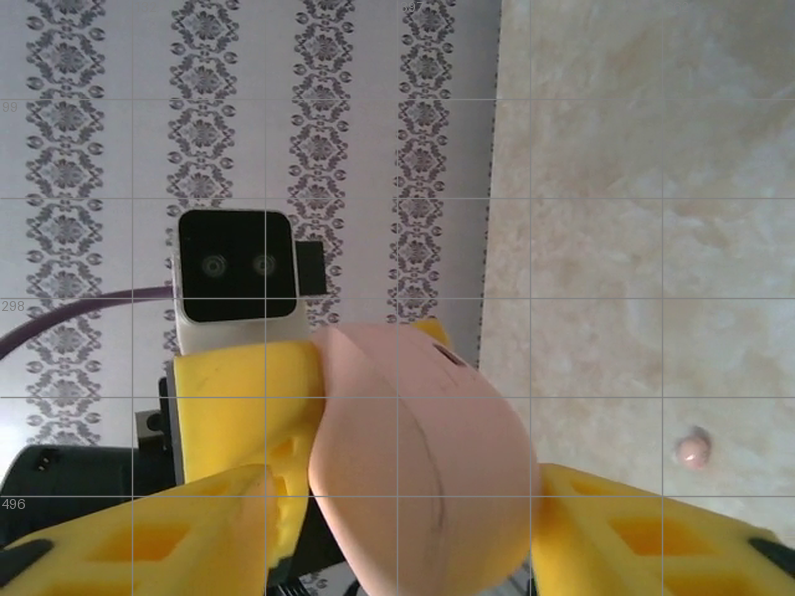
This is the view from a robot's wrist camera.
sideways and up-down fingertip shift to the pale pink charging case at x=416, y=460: 0.002 meters right and 0.015 meters up.
